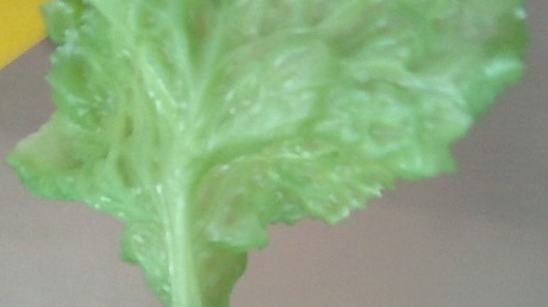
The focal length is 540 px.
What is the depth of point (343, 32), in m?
0.112
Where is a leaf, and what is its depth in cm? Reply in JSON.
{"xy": [264, 53], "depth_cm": 11.3}
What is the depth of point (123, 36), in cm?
11.5
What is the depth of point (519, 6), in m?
0.113
